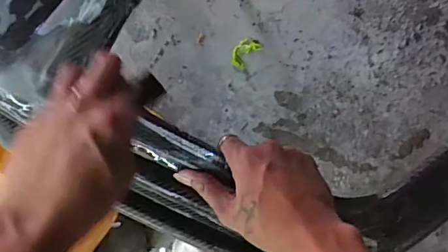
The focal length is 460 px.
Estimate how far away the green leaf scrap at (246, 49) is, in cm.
122.2
